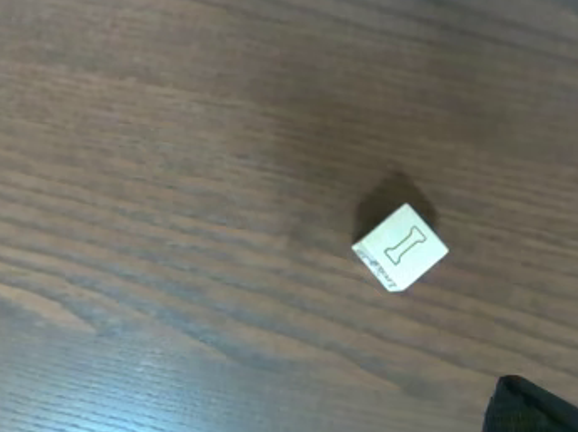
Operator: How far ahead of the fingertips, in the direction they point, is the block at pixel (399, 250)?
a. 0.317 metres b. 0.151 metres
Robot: b
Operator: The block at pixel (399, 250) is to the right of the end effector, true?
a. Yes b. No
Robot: a
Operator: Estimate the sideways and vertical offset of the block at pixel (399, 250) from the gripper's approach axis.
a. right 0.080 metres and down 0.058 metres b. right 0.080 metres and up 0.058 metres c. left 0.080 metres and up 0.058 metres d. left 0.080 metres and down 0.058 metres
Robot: a
